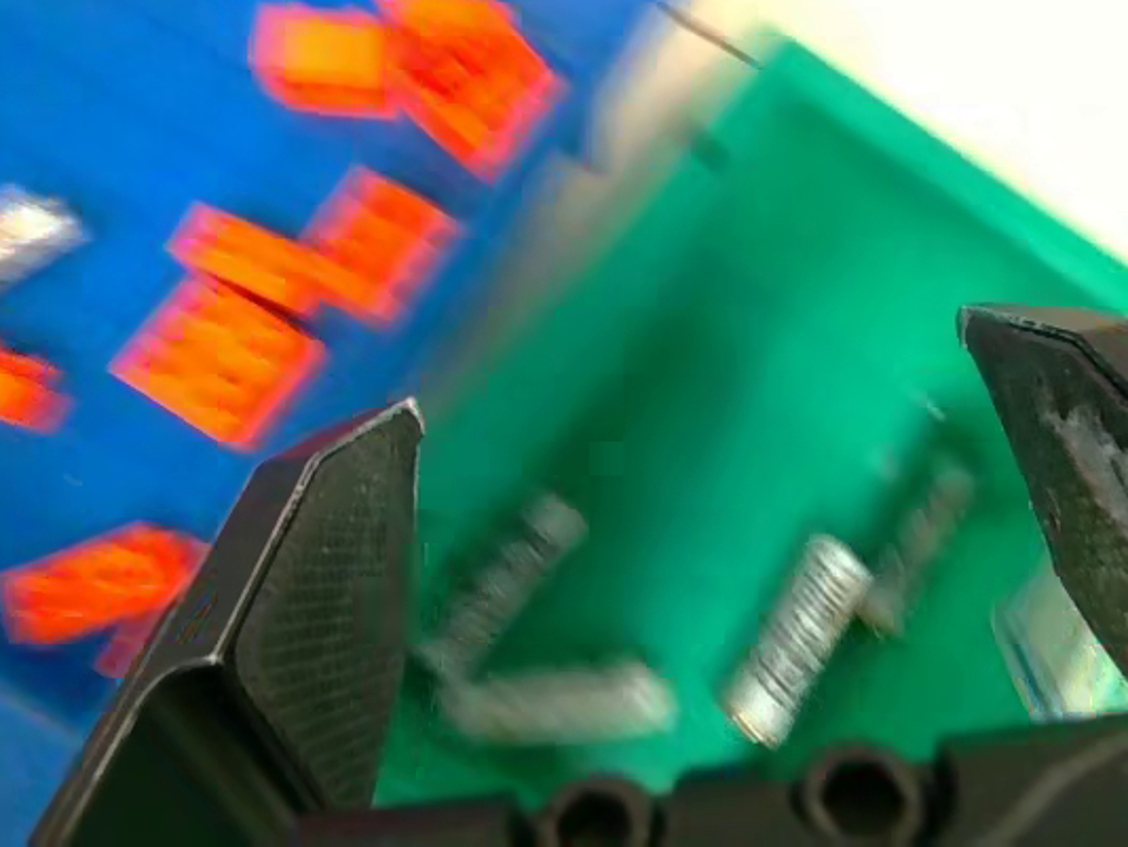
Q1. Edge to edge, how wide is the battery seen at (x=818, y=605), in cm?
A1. approx. 1.7 cm

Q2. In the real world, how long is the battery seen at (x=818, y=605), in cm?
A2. approx. 5.1 cm

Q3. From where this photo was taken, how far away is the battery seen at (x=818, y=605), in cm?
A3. approx. 20.4 cm

